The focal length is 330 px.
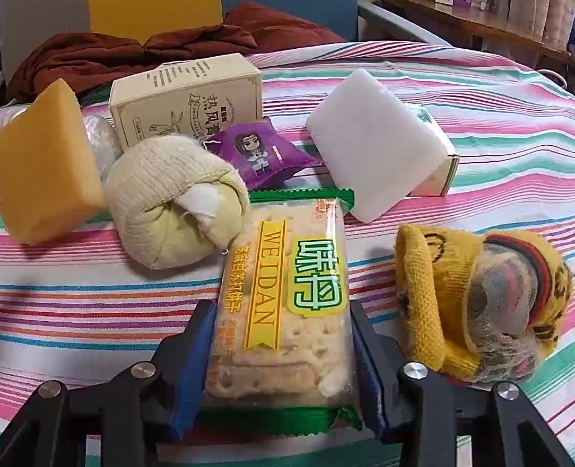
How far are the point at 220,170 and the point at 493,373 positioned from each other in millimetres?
123

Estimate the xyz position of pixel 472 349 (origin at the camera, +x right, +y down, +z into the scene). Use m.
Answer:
(0.057, 0.036, 0.085)

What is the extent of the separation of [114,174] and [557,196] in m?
0.285

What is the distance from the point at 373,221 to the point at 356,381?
3.66 inches

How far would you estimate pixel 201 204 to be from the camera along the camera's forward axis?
115 mm

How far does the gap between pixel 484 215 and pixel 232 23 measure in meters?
0.538

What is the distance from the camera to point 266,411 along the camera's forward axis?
0.284 ft

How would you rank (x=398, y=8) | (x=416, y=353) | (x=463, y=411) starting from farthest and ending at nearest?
(x=398, y=8), (x=416, y=353), (x=463, y=411)

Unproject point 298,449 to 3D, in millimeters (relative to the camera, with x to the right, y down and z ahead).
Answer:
(4, 71, 90)

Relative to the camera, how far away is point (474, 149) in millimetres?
215

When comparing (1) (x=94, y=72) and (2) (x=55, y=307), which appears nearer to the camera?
(2) (x=55, y=307)

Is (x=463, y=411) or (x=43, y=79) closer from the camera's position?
(x=463, y=411)

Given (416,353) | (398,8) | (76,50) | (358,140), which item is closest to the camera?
(416,353)

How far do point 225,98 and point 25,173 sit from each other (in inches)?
4.97

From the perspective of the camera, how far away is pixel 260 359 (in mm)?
95

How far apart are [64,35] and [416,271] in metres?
0.421

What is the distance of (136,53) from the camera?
29.7cm

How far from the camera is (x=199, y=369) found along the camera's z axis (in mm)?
89

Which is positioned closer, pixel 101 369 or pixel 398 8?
pixel 101 369

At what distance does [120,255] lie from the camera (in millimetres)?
146

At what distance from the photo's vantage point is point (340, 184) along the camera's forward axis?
0.561 ft

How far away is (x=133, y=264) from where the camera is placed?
5.63 inches

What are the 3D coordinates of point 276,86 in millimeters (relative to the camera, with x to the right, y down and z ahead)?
(-9, -137, 281)
